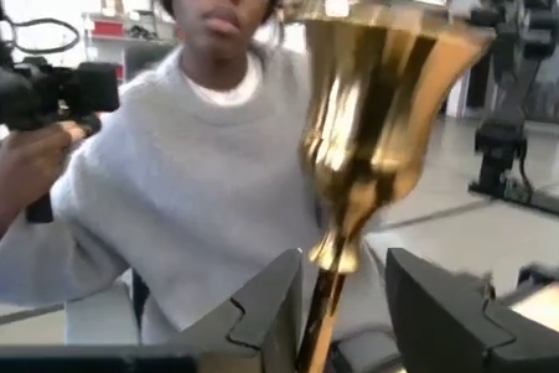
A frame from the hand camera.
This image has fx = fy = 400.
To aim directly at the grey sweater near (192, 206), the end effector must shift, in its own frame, down.
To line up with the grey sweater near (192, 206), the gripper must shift left.
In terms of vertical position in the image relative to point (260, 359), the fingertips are further up.
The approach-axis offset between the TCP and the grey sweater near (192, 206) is 30.9 cm.
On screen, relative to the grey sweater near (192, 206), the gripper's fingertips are lower.
